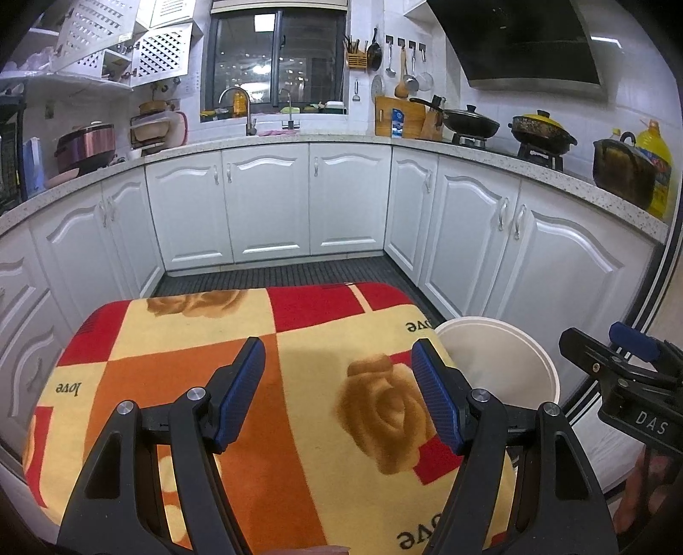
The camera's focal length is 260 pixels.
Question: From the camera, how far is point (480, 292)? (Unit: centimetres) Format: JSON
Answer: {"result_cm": 83.6}

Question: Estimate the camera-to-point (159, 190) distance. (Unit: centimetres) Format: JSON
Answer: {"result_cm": 111.8}

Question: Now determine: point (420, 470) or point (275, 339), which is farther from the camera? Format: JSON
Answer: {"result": "point (275, 339)"}

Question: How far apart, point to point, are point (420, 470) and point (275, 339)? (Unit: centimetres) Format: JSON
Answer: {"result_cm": 22.5}

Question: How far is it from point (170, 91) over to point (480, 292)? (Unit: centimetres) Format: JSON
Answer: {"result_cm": 220.0}

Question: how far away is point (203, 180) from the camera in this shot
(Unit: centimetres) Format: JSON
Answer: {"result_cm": 117.3}

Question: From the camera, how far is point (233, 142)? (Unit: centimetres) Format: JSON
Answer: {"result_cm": 111.1}

